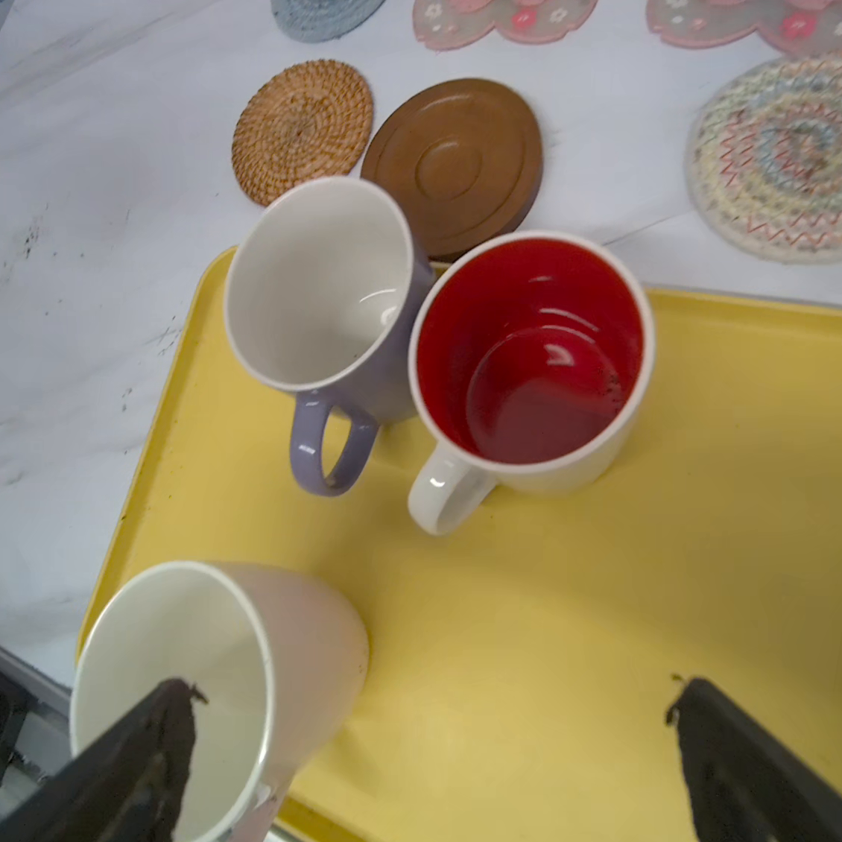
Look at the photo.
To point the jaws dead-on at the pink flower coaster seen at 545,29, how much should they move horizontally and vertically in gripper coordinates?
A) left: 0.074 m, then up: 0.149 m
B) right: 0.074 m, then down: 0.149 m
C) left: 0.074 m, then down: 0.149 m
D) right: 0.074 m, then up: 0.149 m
D) right: 0.074 m, then up: 0.149 m
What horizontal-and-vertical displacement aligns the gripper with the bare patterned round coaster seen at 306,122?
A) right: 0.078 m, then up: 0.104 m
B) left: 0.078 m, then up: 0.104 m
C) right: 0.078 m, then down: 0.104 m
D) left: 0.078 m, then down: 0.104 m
B) left: 0.078 m, then up: 0.104 m
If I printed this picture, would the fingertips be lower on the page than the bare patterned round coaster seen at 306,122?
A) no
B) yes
B) yes
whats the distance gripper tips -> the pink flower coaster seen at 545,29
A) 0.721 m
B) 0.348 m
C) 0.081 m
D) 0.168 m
B) 0.348 m
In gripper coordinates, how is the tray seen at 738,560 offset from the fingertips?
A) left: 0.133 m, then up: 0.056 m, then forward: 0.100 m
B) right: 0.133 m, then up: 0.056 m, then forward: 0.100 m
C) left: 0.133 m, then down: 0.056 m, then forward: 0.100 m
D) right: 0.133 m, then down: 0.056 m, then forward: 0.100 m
D) right: 0.133 m, then down: 0.056 m, then forward: 0.100 m
